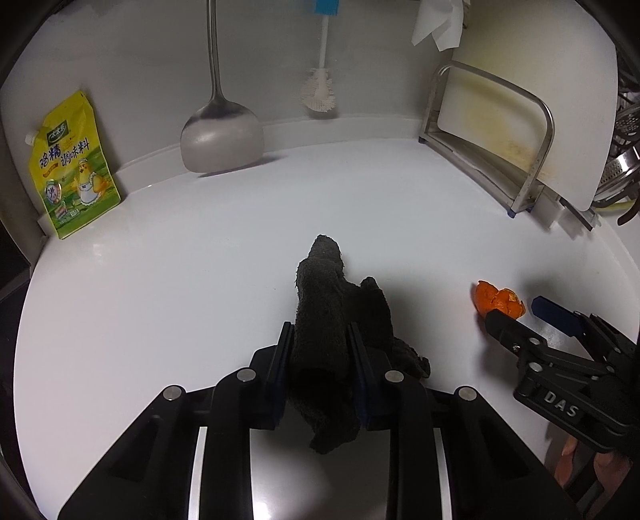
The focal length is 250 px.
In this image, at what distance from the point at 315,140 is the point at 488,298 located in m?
0.30

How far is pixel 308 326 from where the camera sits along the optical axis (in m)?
0.10

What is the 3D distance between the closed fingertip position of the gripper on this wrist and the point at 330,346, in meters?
0.04

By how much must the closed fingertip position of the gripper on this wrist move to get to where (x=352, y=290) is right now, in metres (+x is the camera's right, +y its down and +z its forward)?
(0.018, -0.022, 0.003)

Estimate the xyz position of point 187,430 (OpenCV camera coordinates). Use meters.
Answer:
(-0.041, 0.051, 0.056)

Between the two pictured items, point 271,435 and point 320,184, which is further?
point 320,184

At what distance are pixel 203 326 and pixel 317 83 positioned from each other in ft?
0.99

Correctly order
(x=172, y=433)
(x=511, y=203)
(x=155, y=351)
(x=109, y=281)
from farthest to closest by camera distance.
(x=511, y=203)
(x=109, y=281)
(x=155, y=351)
(x=172, y=433)

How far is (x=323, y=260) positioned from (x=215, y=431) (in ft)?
0.33

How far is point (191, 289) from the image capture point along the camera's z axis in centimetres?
16.7

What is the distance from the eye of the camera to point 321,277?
121 mm

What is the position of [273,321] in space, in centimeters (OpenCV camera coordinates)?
(-3.1, 3.5, 15.7)

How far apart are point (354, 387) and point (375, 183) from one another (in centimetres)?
23.7

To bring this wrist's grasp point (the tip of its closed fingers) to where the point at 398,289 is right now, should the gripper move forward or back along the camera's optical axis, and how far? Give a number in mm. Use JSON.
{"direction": "forward", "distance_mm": 46}

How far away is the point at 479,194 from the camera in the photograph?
0.911 ft

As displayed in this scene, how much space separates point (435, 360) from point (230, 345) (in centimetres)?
13.4

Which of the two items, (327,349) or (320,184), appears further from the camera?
(320,184)

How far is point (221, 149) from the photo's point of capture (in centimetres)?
22.4

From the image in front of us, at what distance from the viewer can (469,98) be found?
0.815 feet

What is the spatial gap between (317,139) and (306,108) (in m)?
0.05

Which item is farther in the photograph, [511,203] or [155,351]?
[511,203]

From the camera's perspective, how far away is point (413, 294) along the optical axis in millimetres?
174

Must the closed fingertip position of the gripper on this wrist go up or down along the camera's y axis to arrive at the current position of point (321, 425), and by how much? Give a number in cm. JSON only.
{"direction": "down", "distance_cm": 3.1}

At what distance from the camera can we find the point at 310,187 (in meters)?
0.25

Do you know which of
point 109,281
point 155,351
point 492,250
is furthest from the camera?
point 492,250

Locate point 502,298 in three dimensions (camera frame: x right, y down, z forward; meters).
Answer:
(0.138, 0.023, 0.147)

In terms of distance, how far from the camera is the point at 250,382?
0.237ft
